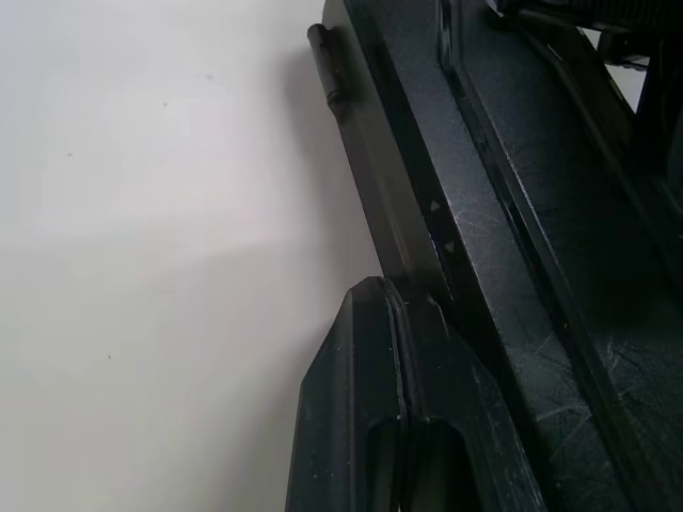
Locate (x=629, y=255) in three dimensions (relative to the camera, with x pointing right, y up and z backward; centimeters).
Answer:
(6.1, 0.0, -8.8)

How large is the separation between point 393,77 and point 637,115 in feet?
0.21

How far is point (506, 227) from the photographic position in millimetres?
84

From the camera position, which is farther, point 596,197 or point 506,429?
point 596,197

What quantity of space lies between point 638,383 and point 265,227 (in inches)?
3.42

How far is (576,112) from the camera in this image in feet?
0.35

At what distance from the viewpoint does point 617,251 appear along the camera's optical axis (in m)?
0.09

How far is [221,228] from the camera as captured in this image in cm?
10.7

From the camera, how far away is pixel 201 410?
0.09 meters

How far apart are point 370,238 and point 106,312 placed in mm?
67

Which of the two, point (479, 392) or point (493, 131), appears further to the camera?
point (493, 131)

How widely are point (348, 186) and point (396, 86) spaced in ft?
0.11

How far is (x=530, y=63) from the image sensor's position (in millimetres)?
111

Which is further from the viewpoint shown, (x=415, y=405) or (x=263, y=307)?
(x=263, y=307)

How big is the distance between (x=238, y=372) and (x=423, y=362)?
0.05 meters

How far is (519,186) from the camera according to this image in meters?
0.09

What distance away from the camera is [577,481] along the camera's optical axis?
0.210 feet

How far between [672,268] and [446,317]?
52 mm

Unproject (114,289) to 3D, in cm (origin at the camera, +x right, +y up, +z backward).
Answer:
(-5.3, -0.7, -9.7)

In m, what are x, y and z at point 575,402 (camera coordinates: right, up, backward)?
(0.039, -0.025, -0.070)

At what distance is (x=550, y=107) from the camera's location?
104mm
